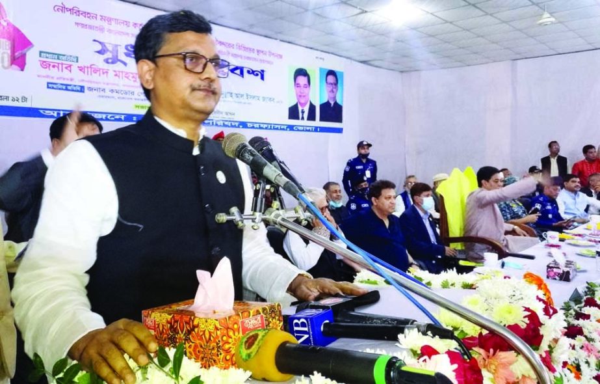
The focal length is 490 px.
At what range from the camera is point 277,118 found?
21.5 feet

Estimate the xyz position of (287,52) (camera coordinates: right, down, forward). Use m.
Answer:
(-0.17, -1.91, 6.72)

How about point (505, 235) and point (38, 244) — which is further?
point (505, 235)

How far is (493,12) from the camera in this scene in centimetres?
579

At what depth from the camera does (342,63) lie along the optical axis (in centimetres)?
784

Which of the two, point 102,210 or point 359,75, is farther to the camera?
point 359,75

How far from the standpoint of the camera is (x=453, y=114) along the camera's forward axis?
31.0ft

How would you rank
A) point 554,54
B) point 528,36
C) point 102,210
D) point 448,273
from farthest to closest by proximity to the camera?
1. point 554,54
2. point 528,36
3. point 448,273
4. point 102,210

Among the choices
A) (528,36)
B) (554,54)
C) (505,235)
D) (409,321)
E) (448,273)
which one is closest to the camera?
(409,321)

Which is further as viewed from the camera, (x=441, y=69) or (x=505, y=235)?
(x=441, y=69)

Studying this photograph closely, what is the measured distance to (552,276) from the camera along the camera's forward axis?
8.18 feet

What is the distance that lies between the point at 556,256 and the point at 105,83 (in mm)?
3937

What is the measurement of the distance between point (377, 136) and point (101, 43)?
554 cm

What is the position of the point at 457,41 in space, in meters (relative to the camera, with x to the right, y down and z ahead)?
(2.35, -2.23, 7.30)

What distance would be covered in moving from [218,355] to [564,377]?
0.81 meters

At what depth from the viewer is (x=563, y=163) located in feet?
26.9

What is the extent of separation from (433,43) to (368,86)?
1509 millimetres

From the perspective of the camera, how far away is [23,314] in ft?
3.38

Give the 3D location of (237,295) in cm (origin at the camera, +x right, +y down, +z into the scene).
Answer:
(-20, 32, 153)

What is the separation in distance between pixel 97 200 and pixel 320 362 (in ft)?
2.57

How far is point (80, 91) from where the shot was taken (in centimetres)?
433

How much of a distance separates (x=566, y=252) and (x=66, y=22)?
4332 mm

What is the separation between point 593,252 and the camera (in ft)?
10.9
